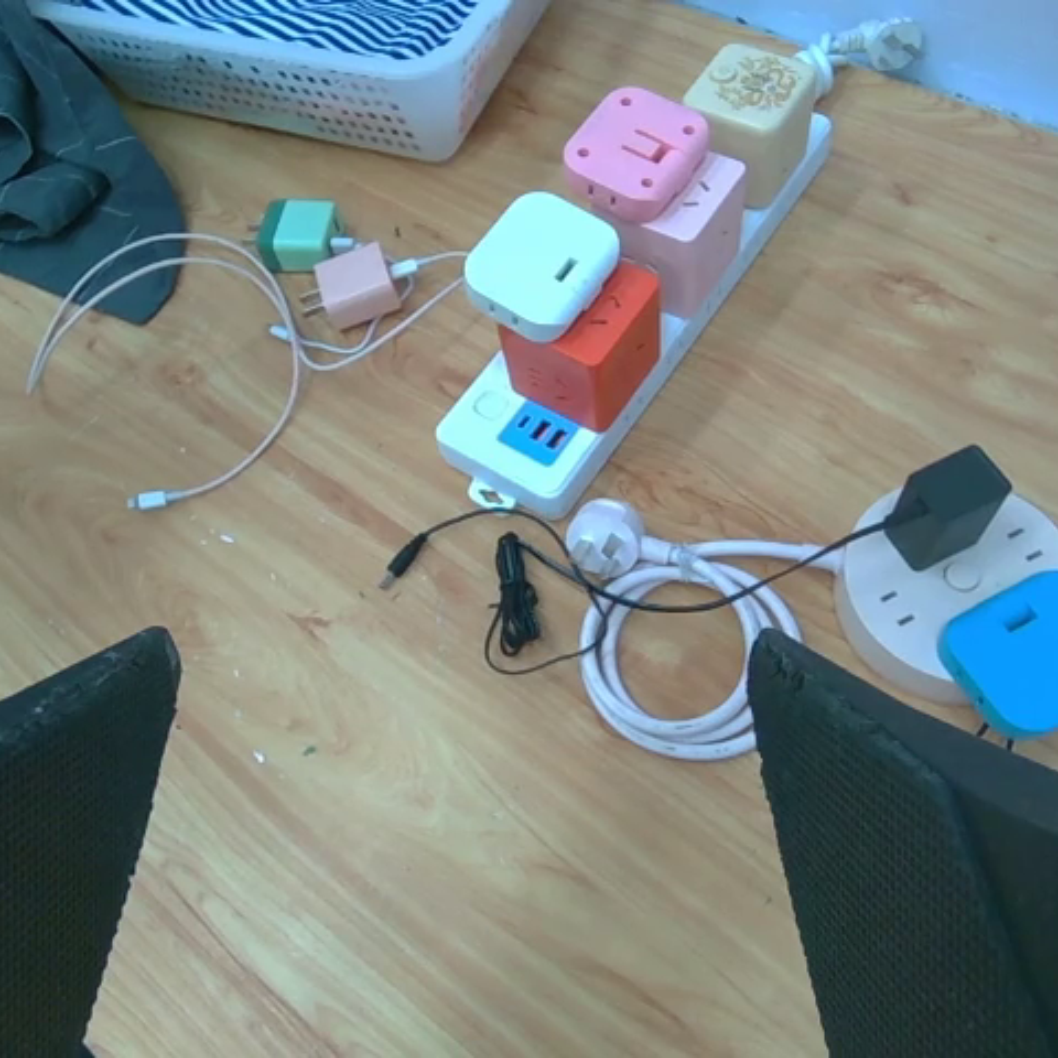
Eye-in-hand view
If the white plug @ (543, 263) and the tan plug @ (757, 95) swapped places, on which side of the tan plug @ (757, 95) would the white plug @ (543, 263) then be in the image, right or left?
Right

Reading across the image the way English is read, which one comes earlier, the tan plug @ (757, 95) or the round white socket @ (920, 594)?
The tan plug

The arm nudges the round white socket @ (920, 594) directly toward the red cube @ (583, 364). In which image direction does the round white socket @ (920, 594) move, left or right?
Left

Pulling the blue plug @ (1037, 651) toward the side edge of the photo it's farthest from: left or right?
Left

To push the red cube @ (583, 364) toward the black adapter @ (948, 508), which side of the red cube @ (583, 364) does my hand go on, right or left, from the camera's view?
Left

